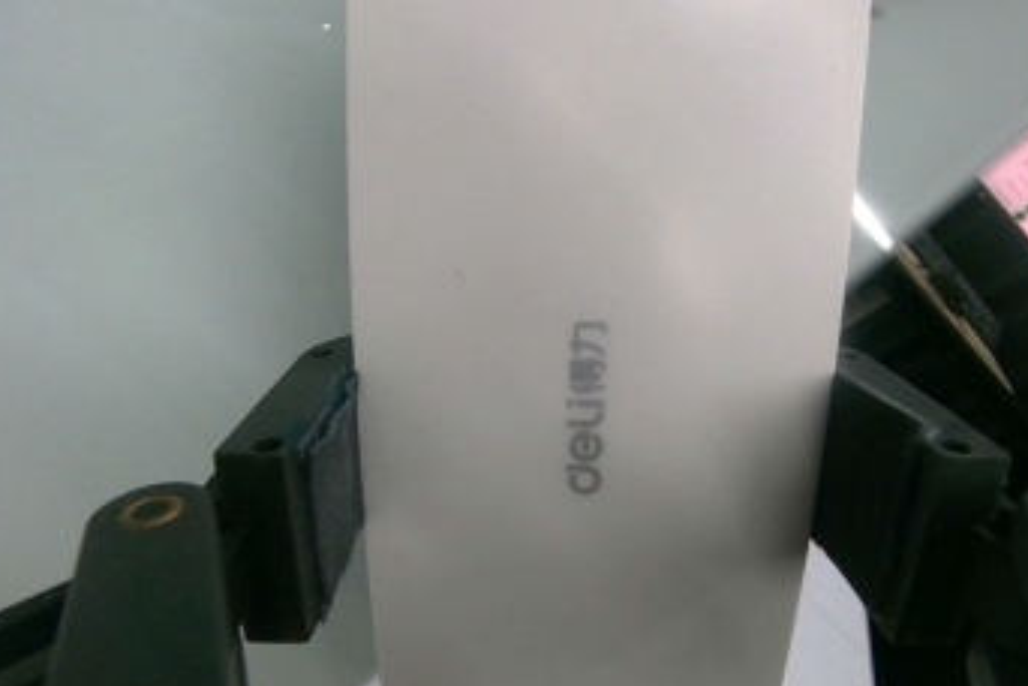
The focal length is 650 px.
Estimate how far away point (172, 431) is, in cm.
17.7
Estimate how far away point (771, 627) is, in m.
0.096
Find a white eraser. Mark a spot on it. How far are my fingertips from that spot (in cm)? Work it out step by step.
Where the fingertips would meet: at (576, 411), depth ≈ 11.2 cm
White eraser: at (605, 347), depth ≈ 8.8 cm
Forward = object depth - fingertip depth = 8.8 - 11.2 = -2.4 cm
Right of the fingertips ≈ 0.2 cm
Down from the fingertips ≈ -1.0 cm
Straight-line distance = √(forward² + right² + down²) = √((-2.4)² + 0.2² + (-1.0)²) = 2.6 cm
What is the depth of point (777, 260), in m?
0.086
